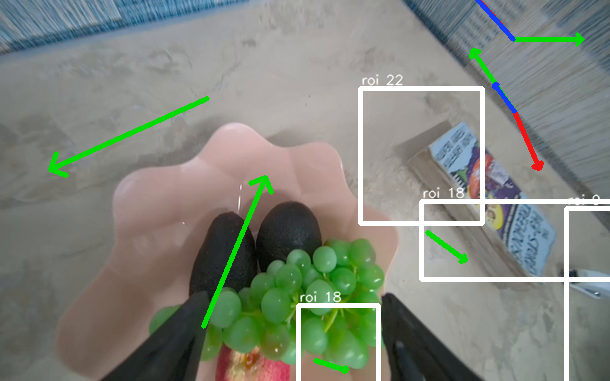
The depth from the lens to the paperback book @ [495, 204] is 29cm.
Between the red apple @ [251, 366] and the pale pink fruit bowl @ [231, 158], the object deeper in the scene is the pale pink fruit bowl.
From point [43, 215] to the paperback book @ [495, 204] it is 52cm.
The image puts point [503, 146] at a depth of 38cm.
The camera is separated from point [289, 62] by 34cm.
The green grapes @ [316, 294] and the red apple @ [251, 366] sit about 6cm from each other.
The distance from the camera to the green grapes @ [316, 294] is 14cm.
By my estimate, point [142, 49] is 29cm from the camera.
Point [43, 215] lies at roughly 21cm from the camera.
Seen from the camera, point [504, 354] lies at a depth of 25cm.
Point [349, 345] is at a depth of 14cm.
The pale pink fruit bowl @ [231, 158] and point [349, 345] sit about 18cm from each other.
